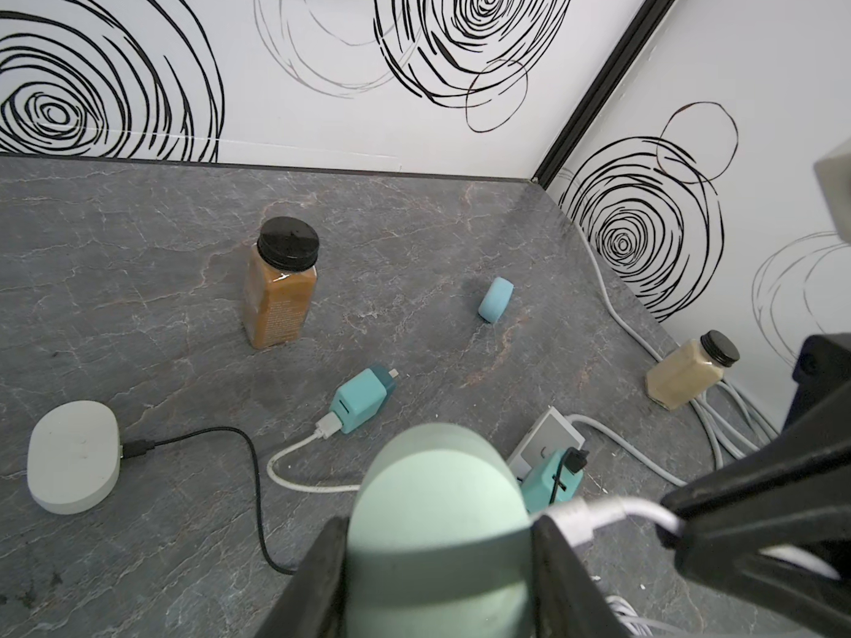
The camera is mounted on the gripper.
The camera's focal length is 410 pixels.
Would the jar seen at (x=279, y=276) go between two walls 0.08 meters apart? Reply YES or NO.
YES
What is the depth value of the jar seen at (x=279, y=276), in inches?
12.0 inches
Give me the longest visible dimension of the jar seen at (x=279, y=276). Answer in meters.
0.107 meters
